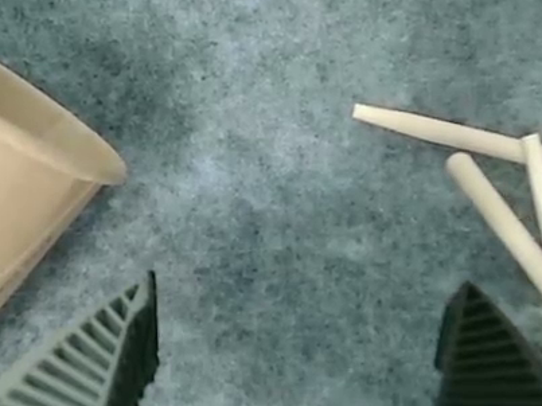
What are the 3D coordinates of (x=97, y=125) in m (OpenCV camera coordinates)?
(-0.047, -0.021, 0.161)

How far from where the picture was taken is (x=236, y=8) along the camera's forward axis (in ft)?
0.546

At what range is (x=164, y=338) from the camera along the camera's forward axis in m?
0.151

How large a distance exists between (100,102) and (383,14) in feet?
0.261

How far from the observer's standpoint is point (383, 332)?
0.498 ft

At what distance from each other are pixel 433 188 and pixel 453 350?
61 millimetres

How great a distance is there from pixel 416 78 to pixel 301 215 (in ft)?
0.153

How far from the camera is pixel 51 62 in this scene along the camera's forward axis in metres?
0.164

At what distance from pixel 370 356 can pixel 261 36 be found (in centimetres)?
8.7

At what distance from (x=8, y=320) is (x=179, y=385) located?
0.153 ft

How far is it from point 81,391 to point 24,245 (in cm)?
2.9

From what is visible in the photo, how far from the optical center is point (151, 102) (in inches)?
6.37

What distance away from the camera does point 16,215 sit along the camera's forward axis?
0.097 metres

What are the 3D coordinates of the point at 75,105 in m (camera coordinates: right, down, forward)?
(-0.053, -0.026, 0.162)

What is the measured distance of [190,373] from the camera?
0.150 meters

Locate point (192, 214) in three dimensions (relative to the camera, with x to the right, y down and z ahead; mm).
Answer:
(-20, 3, 156)

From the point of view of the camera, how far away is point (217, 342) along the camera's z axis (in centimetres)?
15.1

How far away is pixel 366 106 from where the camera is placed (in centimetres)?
15.9
